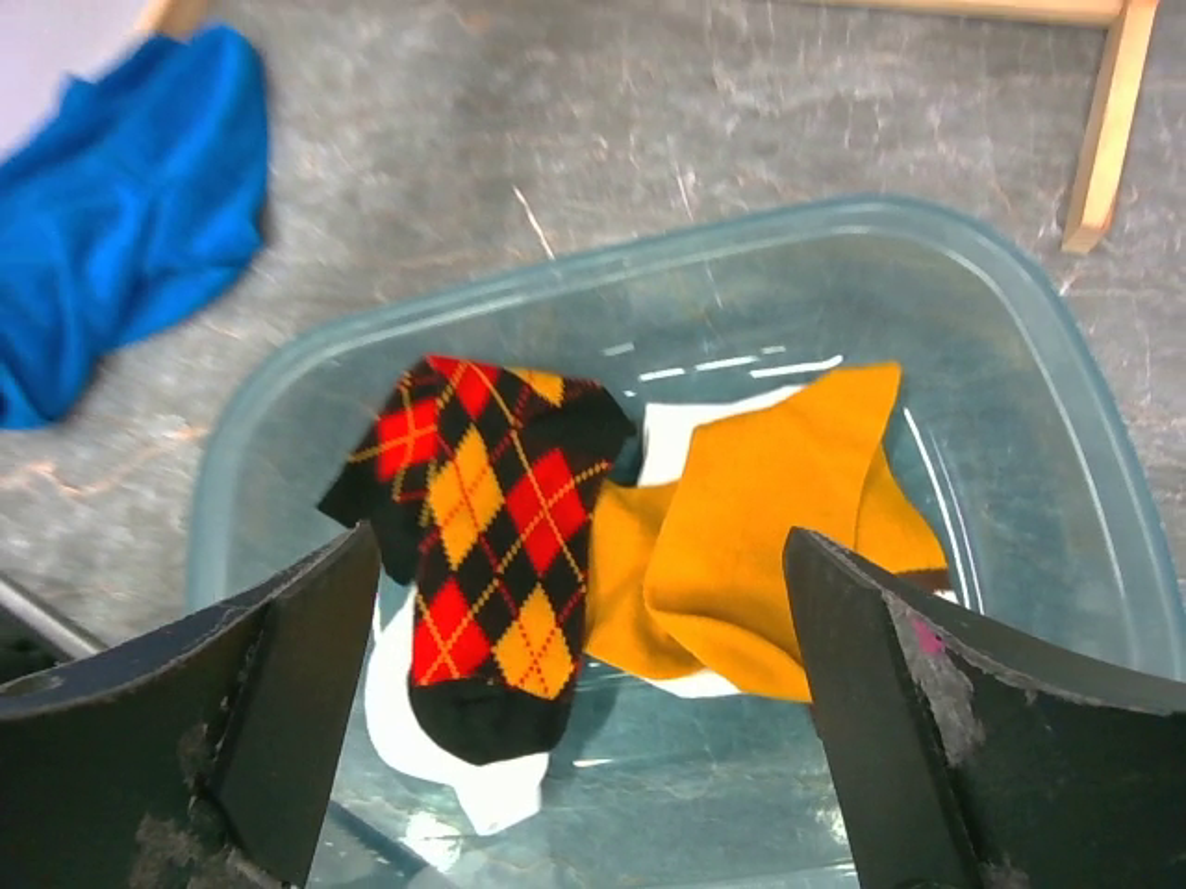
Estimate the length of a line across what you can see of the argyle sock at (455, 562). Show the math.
Physical span ~ 16.0 cm
Opposite edges: (418, 720), (503, 367)
Apparent span = sqrt((503 - 418)**2 + (720 - 367)**2) = 363 px
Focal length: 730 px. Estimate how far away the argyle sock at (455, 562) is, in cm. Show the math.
Distance = focal length * physical span / apparent span = 730 * 16.0 / 363 = 32.2 cm
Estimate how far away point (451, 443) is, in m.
0.325
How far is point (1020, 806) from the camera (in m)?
0.069
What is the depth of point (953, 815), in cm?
8.2
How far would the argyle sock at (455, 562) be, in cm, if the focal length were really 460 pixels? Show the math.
Distance = focal length * physical span / apparent span = 460 * 16.0 / 363 = 20.3 cm
